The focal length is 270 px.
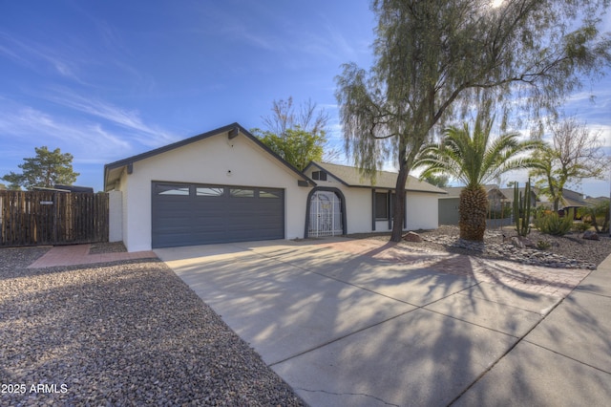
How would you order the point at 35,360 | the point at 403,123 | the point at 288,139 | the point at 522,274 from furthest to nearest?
the point at 288,139 → the point at 403,123 → the point at 522,274 → the point at 35,360

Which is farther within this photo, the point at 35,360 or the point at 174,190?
the point at 174,190

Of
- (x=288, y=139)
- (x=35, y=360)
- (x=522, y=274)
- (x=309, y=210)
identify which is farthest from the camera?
(x=288, y=139)

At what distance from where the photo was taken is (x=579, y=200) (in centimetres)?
3753

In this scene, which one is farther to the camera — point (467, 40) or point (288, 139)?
point (288, 139)

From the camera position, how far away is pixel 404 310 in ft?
13.7

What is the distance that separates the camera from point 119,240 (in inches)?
453

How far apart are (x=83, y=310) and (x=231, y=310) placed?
82.4 inches

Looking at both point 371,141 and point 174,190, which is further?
point 371,141

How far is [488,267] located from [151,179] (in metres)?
10.6

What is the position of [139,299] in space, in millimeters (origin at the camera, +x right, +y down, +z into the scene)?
(-2704, 1566, 4410)

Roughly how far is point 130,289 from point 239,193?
6496 millimetres

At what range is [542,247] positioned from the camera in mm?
9719

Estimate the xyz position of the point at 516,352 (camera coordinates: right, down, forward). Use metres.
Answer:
(2.35, 1.65, 3.01)

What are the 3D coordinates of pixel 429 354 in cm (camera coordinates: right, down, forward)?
(134, 164, 293)

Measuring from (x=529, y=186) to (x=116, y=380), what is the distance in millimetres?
14485

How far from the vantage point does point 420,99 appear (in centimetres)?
1016

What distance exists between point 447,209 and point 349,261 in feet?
71.7

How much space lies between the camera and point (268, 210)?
1185 cm

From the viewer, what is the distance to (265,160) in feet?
38.4

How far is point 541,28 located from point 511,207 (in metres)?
22.8

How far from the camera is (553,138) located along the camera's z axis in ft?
64.4

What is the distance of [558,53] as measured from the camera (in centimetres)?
930
